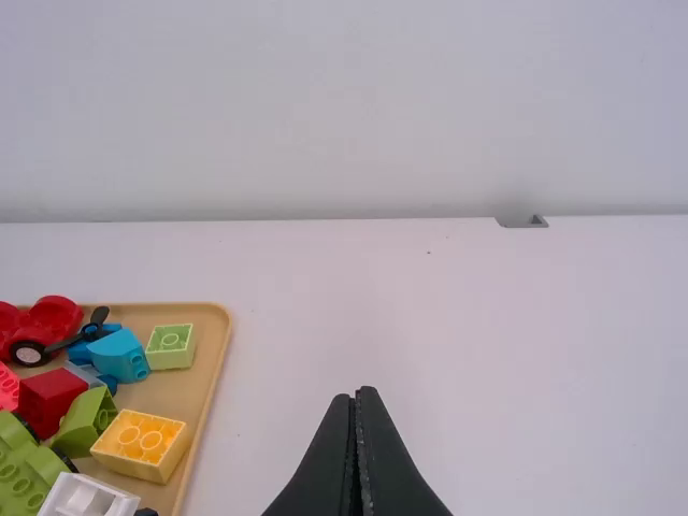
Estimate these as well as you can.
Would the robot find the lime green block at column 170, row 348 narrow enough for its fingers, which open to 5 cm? Yes
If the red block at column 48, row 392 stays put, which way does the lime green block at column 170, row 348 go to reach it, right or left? Left
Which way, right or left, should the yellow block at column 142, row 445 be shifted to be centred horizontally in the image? Right
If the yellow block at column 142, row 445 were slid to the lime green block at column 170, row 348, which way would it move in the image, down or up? Up
